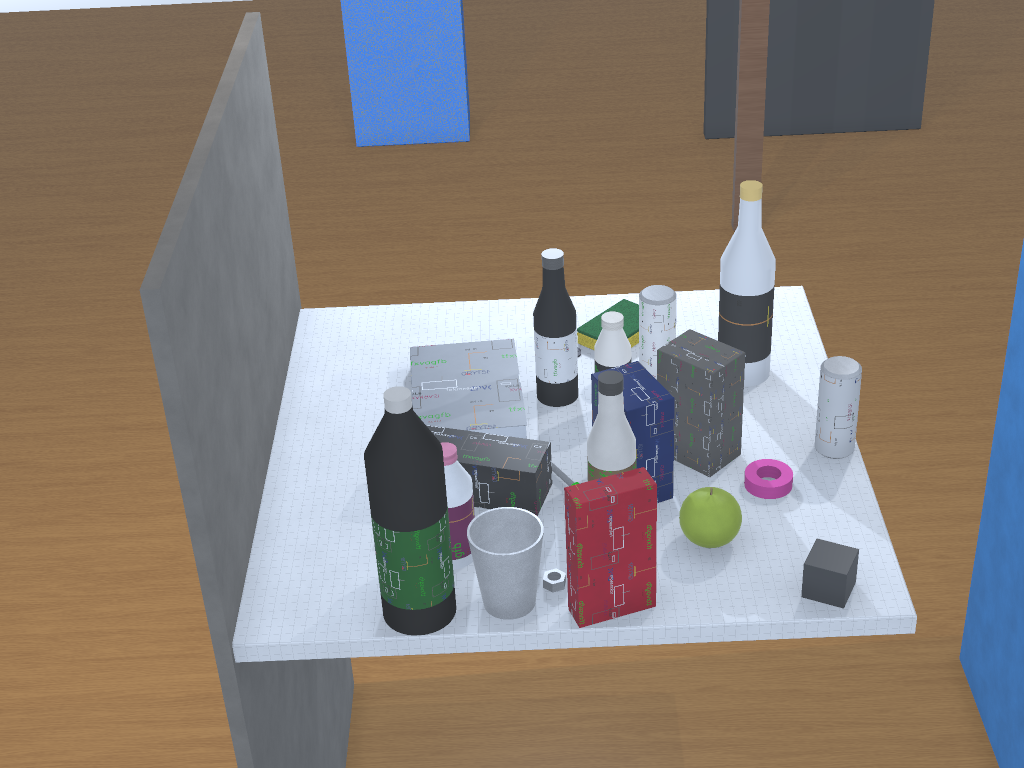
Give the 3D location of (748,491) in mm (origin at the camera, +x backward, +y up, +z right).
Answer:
(-2001, -140, 308)

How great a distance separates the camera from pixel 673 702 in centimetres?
284.1

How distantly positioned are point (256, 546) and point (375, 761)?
3.054 feet

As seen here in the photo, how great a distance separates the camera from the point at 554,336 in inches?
83.56

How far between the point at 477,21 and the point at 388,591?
4438 millimetres

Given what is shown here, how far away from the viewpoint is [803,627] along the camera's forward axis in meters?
1.799

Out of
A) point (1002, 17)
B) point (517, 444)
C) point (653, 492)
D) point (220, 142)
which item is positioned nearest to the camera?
point (653, 492)

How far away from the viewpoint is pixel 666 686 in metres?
2.877

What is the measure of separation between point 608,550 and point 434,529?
0.656ft

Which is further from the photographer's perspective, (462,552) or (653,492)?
(462,552)

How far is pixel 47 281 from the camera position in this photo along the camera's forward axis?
4316 millimetres

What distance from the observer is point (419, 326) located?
239.1cm

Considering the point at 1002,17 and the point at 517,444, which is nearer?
the point at 517,444

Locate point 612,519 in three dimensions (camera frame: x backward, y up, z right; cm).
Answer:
(-172.8, -15.2, 11.3)

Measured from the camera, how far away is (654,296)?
85.39 inches

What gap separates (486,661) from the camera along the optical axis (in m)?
2.955

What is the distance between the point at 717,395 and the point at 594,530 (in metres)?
0.331
